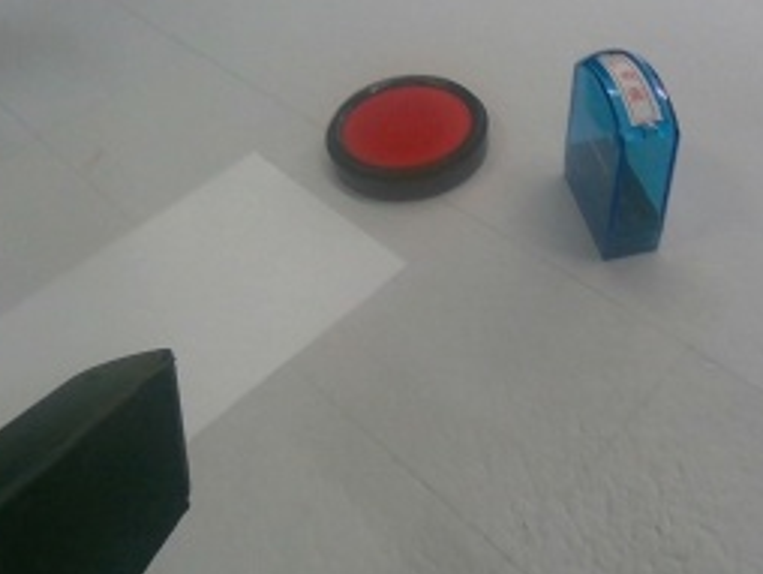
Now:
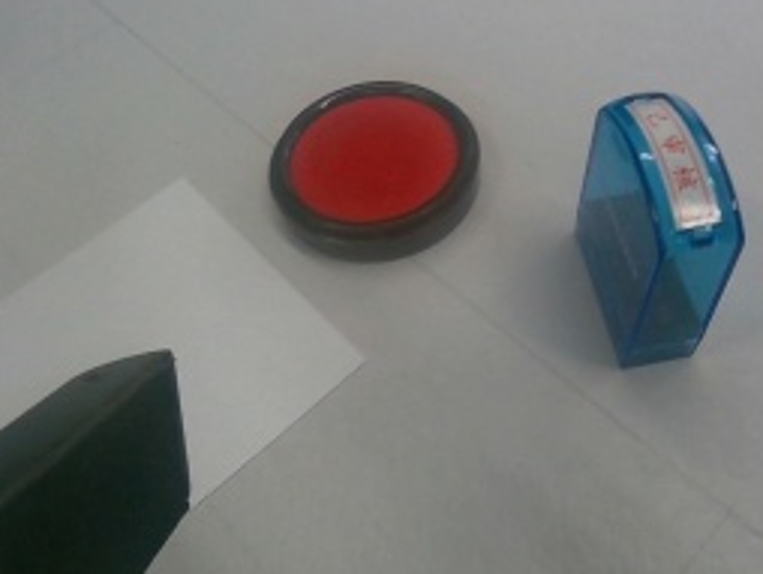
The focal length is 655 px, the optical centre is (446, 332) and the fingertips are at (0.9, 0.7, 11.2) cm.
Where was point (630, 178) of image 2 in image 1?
[603, 113]
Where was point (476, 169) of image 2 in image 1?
[486, 131]
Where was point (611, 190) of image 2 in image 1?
[590, 135]
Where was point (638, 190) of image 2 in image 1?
[609, 125]
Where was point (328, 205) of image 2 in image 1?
[373, 157]
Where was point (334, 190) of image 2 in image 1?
[377, 147]
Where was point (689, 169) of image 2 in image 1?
[638, 89]
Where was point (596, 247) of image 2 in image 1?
[579, 176]
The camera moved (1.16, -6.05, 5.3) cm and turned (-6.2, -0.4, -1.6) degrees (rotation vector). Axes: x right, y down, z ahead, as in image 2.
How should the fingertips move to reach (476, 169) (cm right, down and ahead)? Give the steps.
Match in image 1: (486, 131)
Lens distortion: small
Corrected for the turn = (486, 131) rotated by (6.2, 0.4, 1.6) degrees = (499, 52)
Parallax in y = 52 - 169 = -117 px
Pixels from centre = 52 - 332 = -280 px
Depth = (focal length · move down - pixels from centre · move ahead) / parallax = (655 · (-6.05) - (-280) · 5.3) / (-117) = (-3962.75 - (-1484)) / (-117) = -2478.75 / (-117) = 21.2 cm
Right of the camera = (x - centre x) · depth / focal length = (476 - 446) · 21.2 / 655 = 1.0 cm
Down from the camera = (y - centre y) · depth / focal length = (169 - 332) · 21.2 / 655 = -5.3 cm
Offset = (right, down, depth) - fingertips = (1.0, -5.3, 21.2) - (0.9, 0.7, 11.2) = (0.1, -6.0, 10.0) cm
Between the fingers? no
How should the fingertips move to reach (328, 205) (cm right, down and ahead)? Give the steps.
Match in image 1: (373, 157)
Lens distortion: small
Corrected for the turn = (373, 157) rotated by (6.2, 0.4, 1.6) degrees = (381, 77)
Parallax in y = 77 - 205 = -128 px
Pixels from centre = 77 - 332 = -255 px
Depth = (focal length · move down - pixels from centre · move ahead) / parallax = (655 · (-6.05) - (-255) · 5.3) / (-128) = (-3962.75 - (-1351.5)) / (-128) = -2611.25 / (-128) = 20.4 cm
Right of the camera = (x - centre x) · depth / focal length = (328 - 446) · 20.4 / 655 = -3.7 cm
Down from the camera = (y - centre y) · depth / focal length = (205 - 332) · 20.4 / 655 = -4.0 cm
Offset = (right, down, depth) - fingertips = (-3.7, -4.0, 20.4) - (0.9, 0.7, 11.2) = (-4.6, -4.7, 9.2) cm
Between the fingers? no
